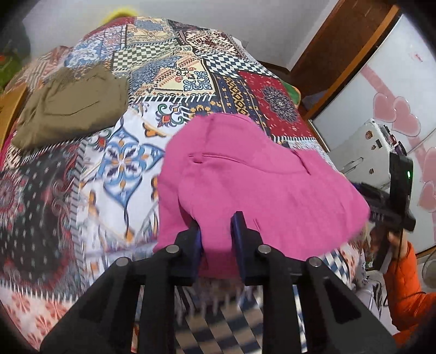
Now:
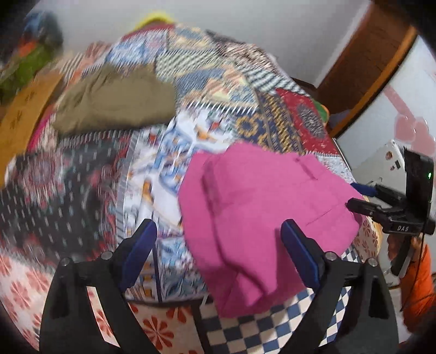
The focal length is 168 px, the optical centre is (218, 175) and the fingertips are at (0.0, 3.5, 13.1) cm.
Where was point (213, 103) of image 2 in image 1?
[163, 94]
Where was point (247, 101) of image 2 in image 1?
[202, 87]
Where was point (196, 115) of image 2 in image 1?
[144, 110]
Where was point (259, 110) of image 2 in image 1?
[217, 96]
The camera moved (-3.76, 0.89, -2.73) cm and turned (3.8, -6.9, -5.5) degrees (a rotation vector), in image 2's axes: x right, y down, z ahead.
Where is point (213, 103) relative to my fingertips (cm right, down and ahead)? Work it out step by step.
Same point in image 1: (163, 94)
Lens distortion: too large to triangulate
Depth: about 28.3 cm
Right of the camera: about -0.9 cm
Down from the camera: about -13.1 cm
From the fingertips = (right, down, depth) - fingertips = (-0.9, -13.1, 28.3) - (0.0, 3.5, 13.1) = (-0.9, -16.6, 15.2) cm
If I closed now, would that point be between the fingertips? no
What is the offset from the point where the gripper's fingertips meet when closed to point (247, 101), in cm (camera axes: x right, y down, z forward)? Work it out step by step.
Same point in image 1: (202, 87)
Lens distortion: too large to triangulate
Depth: about 30.7 cm
Right of the camera: about 5.7 cm
Down from the camera: about -14.7 cm
From the fingertips = (right, down, depth) - fingertips = (5.7, -14.7, 30.7) - (0.0, 3.5, 13.1) = (5.7, -18.2, 17.6) cm
If I closed now, would that point be between the fingertips? no
